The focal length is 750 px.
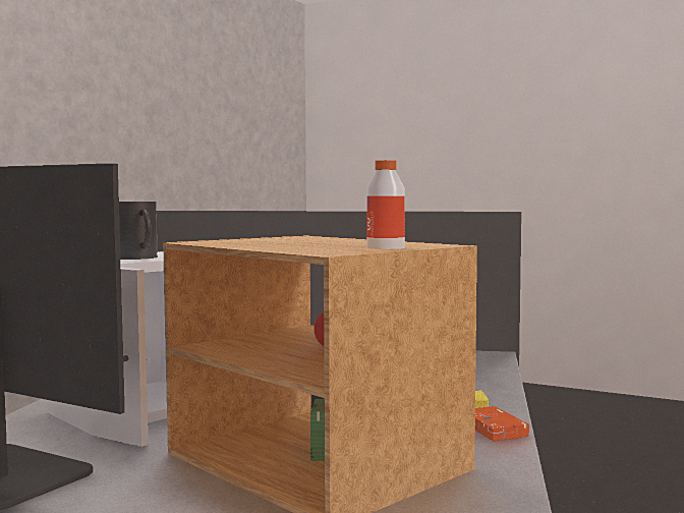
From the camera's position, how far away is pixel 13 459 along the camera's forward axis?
45.19 inches

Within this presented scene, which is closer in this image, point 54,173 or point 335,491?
point 335,491

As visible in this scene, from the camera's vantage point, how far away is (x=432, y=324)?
101.3 centimetres

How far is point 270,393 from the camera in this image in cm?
130.8

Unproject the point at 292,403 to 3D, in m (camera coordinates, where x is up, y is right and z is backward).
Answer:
(-0.264, -0.088, -1.343)

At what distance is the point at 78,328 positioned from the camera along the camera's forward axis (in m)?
0.985

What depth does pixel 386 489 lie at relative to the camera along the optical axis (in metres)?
0.970

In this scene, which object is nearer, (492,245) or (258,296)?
(258,296)

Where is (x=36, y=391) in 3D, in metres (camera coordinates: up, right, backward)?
(-0.183, -0.415, -1.040)

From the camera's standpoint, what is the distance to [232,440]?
1.222 meters

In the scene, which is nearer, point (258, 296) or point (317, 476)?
point (317, 476)

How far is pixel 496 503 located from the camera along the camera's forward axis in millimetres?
974

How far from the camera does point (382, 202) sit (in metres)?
1.010

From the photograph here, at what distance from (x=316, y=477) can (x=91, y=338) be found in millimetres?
360

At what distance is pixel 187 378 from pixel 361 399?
378 mm

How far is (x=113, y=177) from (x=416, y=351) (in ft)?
1.462

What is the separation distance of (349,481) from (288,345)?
11.88 inches
